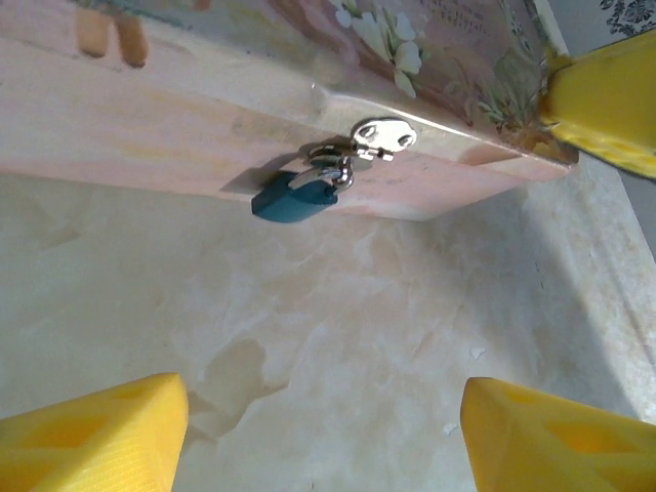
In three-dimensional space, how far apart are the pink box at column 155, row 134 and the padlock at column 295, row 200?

52 millimetres.

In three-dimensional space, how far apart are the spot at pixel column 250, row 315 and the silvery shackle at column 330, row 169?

68 millimetres.

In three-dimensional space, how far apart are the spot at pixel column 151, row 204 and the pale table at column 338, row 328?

97 millimetres.

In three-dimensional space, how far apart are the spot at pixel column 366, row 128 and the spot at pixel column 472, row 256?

181 millimetres.

